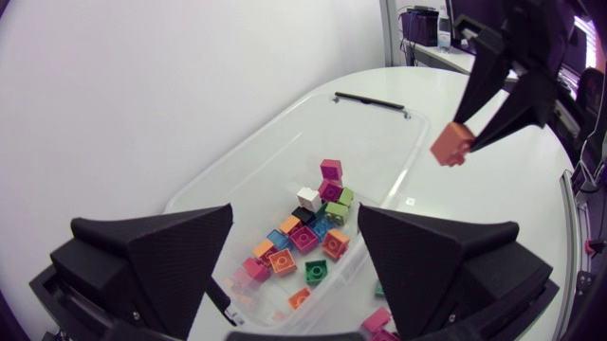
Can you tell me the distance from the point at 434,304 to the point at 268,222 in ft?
1.017

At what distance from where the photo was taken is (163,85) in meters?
0.399

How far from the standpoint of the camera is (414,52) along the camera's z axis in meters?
1.123

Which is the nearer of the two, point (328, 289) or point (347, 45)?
point (328, 289)

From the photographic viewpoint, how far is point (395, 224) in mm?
71

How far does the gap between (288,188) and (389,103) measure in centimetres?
20.4

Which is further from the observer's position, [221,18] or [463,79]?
[463,79]

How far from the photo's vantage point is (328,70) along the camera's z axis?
2.780ft

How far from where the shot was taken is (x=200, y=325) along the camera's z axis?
0.772 feet

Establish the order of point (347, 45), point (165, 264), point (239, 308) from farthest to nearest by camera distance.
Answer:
point (347, 45) > point (239, 308) > point (165, 264)

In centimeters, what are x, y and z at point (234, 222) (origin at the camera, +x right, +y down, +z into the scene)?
(-8.2, 9.3, 27.7)

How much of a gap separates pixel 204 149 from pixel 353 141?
384 mm

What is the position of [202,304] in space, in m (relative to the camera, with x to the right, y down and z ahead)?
(-0.151, 0.246, 0.266)

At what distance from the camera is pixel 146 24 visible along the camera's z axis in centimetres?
31.2

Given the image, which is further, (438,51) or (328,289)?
(438,51)

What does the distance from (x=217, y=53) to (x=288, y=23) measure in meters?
0.288

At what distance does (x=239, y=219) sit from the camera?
0.283 meters

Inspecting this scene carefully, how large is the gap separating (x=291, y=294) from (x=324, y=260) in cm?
7.3

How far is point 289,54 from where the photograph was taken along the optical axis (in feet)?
2.190

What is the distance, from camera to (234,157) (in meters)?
0.261

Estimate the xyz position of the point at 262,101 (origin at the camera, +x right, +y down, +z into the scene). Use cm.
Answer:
(-9.9, -16.1, 63.9)

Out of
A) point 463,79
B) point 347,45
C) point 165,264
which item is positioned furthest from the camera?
point 347,45

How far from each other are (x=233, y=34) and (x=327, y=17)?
1.524 feet
